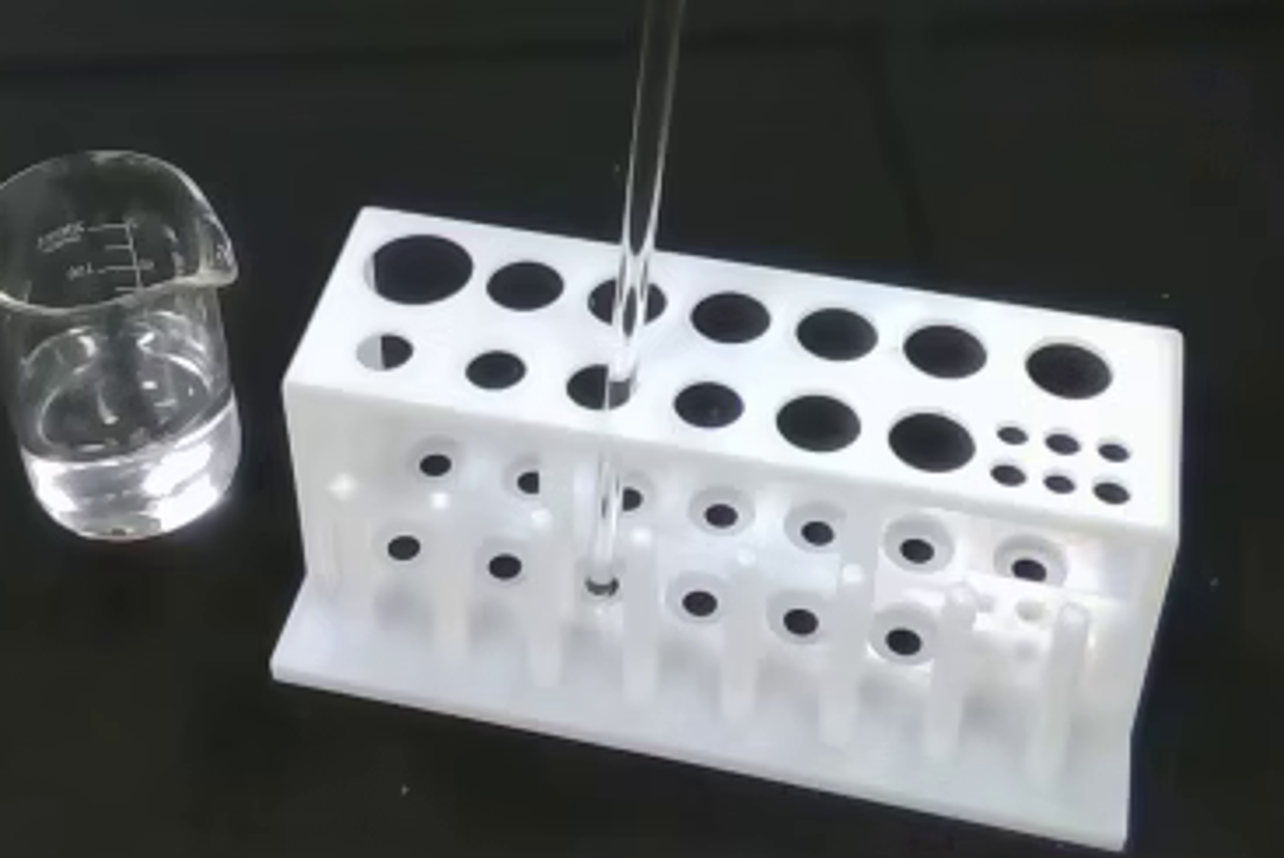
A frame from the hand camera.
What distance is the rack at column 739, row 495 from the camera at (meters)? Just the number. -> 0.543
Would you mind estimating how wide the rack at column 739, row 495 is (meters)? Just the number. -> 0.132
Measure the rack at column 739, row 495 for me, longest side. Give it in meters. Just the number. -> 0.227
